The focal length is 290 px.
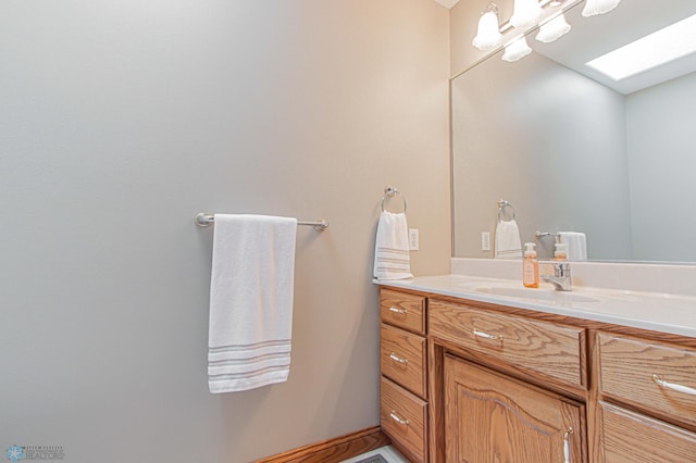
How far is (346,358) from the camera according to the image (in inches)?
53.2

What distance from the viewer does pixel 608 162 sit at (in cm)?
113

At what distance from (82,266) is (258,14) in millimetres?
1179

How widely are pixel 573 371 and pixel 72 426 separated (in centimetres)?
145

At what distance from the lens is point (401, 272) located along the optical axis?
4.65 ft

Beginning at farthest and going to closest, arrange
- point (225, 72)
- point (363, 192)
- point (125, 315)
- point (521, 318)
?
point (363, 192) → point (225, 72) → point (125, 315) → point (521, 318)

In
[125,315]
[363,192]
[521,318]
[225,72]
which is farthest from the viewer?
[363,192]

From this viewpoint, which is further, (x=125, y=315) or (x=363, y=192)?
(x=363, y=192)

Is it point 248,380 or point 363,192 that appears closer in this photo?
point 248,380

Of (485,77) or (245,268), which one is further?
(485,77)

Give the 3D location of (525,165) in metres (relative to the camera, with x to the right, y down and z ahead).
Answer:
(0.87, -0.32, 1.42)

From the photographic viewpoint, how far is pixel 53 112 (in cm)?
92

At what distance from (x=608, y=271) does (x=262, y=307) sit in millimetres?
1324

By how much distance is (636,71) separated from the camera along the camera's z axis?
107cm

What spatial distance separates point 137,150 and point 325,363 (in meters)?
1.12

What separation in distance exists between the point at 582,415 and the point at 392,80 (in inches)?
60.8

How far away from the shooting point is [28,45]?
90 cm

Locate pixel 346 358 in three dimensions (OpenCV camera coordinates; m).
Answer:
(-0.01, 0.59, 1.35)

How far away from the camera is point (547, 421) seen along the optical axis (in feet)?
2.55

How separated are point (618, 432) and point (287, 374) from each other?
97 cm

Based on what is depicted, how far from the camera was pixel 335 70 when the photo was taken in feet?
4.55

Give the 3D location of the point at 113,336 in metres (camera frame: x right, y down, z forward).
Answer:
(-0.78, 0.35, 0.97)

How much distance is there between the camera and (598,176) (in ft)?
3.78
